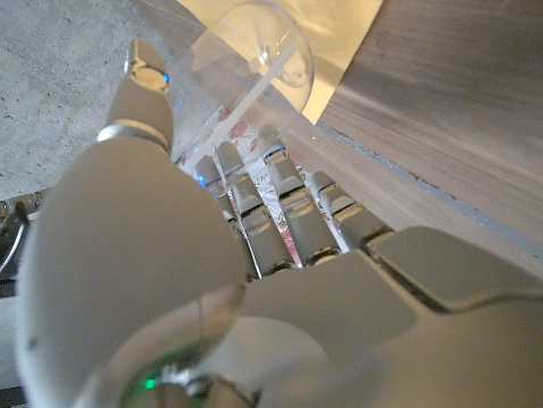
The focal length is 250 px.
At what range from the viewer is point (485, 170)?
0.173m

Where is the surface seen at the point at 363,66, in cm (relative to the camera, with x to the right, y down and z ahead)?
(5.7, -8.0, 17.5)

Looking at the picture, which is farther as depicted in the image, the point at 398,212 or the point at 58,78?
the point at 58,78

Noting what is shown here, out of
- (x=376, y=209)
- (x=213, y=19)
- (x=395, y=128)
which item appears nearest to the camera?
(x=395, y=128)

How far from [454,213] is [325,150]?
170 mm

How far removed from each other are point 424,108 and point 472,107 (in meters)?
0.026

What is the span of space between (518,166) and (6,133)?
3.002 ft

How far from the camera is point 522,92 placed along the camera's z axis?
121 mm

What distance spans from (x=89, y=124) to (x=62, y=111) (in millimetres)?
70

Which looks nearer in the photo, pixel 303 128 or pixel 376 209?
pixel 303 128

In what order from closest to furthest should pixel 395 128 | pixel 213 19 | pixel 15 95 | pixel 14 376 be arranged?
pixel 395 128, pixel 213 19, pixel 15 95, pixel 14 376

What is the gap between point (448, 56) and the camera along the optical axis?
13.0cm

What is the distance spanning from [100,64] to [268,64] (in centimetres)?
71.8

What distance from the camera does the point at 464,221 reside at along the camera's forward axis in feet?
0.798

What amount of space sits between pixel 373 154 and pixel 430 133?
89 millimetres

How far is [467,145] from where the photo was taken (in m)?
0.167

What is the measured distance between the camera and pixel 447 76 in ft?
0.456

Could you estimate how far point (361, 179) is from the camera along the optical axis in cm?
36.1

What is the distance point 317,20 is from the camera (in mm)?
161

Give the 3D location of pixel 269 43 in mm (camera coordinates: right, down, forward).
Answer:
(-2, -74, 131)

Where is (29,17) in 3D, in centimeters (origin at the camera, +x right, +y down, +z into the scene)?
(-53.3, -38.0, 48.6)

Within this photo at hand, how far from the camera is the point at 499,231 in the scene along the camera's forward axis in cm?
21.7
